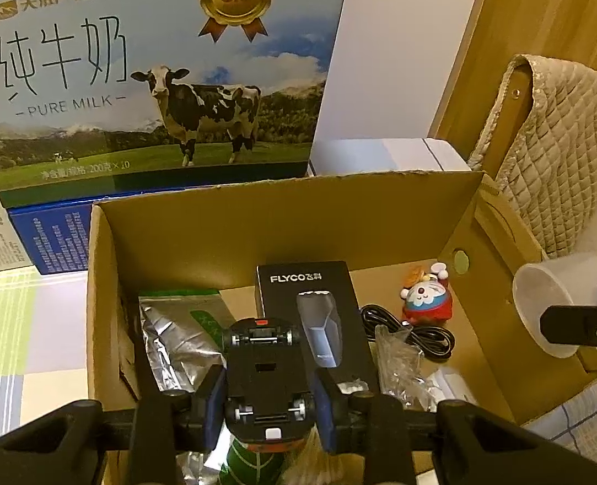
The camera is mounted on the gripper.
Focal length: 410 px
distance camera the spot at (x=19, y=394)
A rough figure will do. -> 0.27 meters
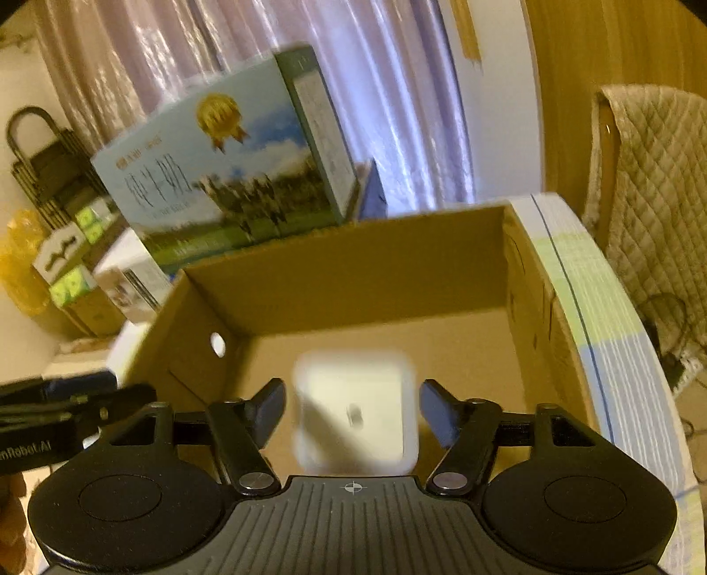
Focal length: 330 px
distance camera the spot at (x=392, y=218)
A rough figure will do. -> 0.27 meters
